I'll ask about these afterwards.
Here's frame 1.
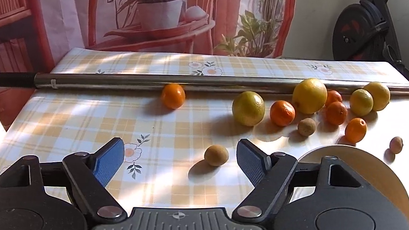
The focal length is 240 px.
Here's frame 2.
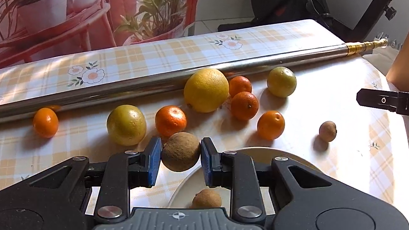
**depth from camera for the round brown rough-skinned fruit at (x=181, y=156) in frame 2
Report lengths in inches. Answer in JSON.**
{"value_in": 5.5}

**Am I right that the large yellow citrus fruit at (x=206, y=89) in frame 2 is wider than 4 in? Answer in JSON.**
{"value": false}

